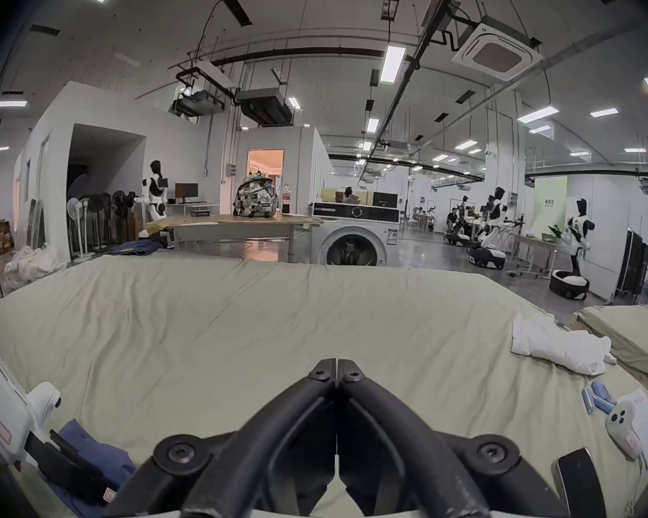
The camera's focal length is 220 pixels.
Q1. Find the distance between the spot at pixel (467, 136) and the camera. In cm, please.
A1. 609.4 centimetres

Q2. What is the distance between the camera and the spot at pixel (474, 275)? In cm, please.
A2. 92.2 centimetres

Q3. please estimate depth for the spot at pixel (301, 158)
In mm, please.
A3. 6054 millimetres

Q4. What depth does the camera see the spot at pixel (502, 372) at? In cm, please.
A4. 30.2 centimetres

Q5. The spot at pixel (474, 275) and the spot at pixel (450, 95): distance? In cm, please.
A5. 806.4 centimetres

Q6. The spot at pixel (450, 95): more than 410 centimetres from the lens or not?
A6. yes

